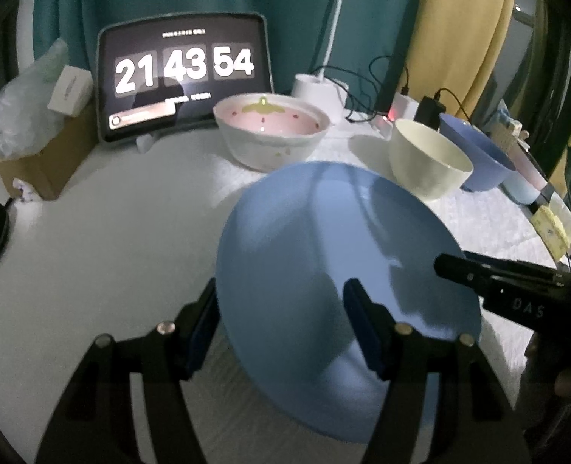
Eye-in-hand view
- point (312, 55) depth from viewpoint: 0.30 m
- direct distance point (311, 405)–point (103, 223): 0.21 m
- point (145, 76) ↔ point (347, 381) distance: 0.36 m
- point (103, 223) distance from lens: 0.16 m
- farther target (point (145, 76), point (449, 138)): Point (449, 138)
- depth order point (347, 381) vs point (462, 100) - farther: Point (462, 100)
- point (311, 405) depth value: 0.08 m
